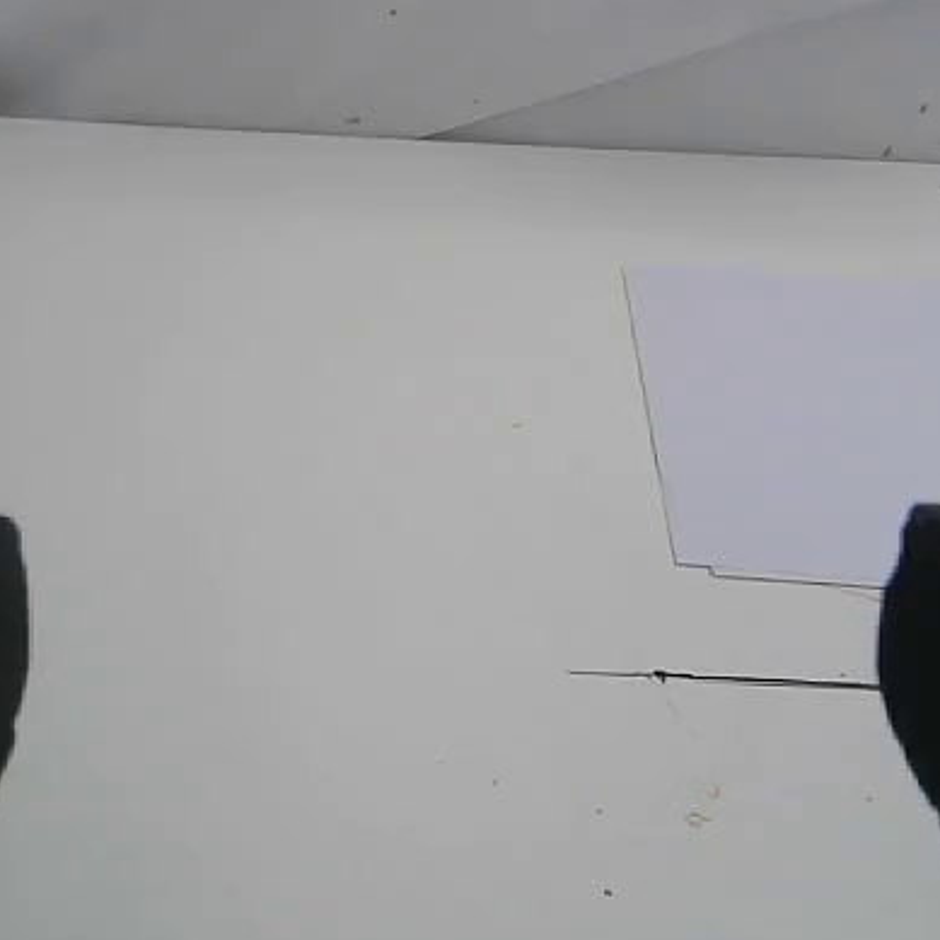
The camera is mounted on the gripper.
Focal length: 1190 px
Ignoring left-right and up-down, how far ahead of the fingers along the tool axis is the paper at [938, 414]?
346 mm
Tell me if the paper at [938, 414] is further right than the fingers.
Yes
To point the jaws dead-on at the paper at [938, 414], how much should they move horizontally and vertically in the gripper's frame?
198 mm to the right, 136 mm down
